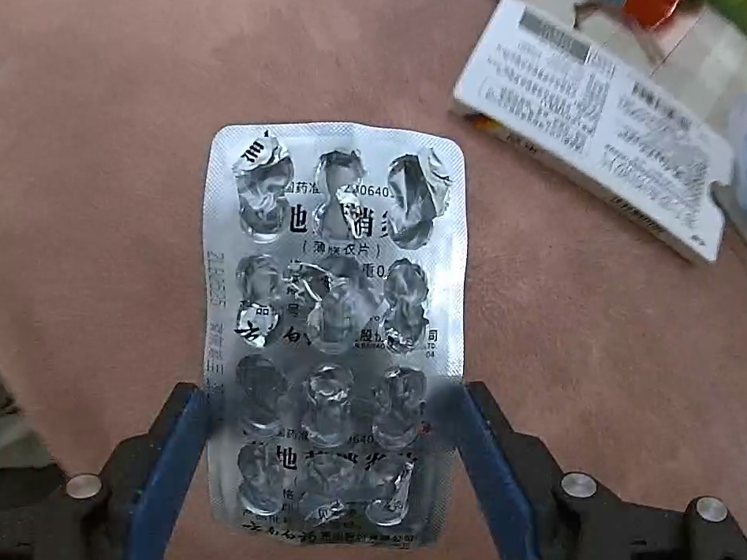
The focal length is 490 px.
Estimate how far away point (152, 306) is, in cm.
18.6
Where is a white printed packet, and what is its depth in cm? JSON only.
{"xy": [331, 228], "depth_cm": 11.8}
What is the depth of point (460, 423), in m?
0.110
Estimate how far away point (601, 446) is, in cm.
17.3
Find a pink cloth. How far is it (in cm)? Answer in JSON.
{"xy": [69, 54], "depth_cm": 20.8}
